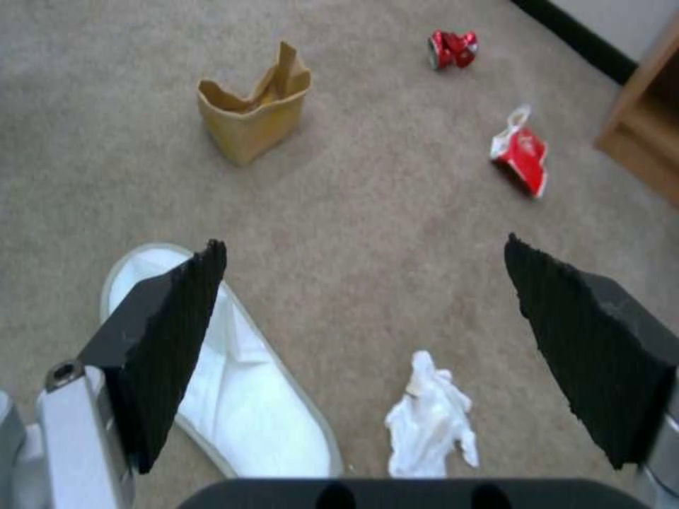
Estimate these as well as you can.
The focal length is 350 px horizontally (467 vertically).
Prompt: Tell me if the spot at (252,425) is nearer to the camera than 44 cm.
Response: yes

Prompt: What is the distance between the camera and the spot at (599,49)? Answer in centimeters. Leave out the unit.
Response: 99.3

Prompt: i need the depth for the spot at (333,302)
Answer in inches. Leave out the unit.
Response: 16.5

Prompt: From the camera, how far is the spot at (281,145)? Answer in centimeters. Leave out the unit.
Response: 52.9

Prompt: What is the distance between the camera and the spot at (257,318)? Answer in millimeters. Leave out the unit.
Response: 387

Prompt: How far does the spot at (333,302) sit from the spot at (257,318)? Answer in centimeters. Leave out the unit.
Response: 9.2

